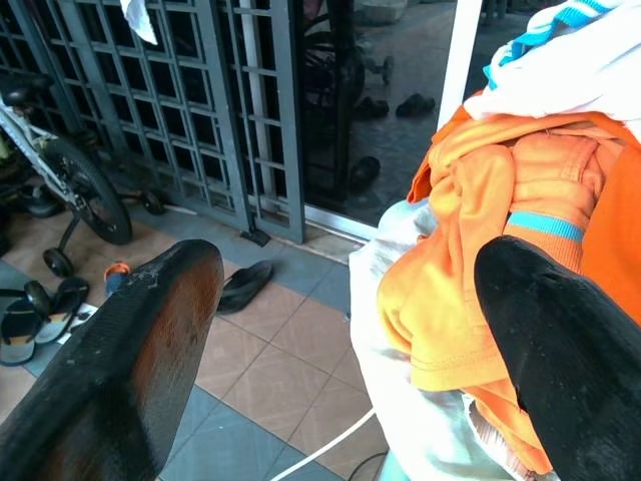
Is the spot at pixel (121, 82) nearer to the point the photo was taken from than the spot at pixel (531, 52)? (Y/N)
N
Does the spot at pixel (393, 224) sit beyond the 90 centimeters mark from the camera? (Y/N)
N
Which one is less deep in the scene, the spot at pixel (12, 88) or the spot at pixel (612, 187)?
spot at pixel (612, 187)
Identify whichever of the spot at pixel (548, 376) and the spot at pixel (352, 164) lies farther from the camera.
spot at pixel (352, 164)
